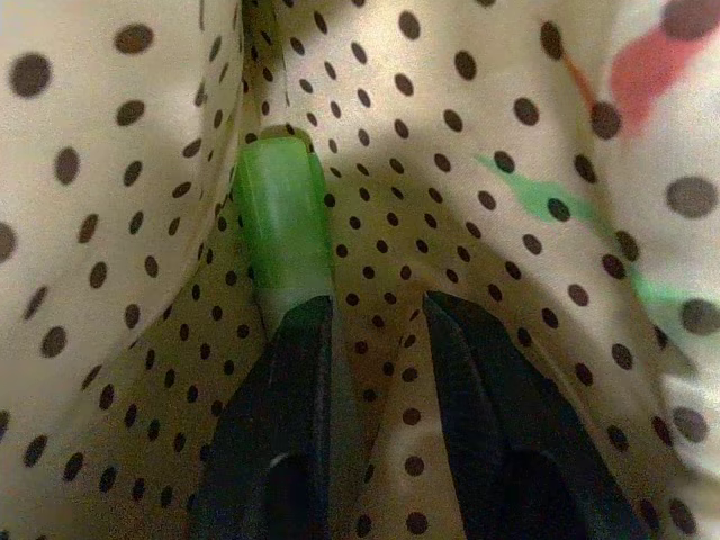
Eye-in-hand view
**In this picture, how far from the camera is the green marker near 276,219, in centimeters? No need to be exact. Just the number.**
11

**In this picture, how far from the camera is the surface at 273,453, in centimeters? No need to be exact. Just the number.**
6

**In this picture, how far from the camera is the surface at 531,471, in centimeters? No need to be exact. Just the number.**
6

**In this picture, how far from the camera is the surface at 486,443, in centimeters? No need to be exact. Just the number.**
7

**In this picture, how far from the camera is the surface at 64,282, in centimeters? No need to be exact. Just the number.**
7

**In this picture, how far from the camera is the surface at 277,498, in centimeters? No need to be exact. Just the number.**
6

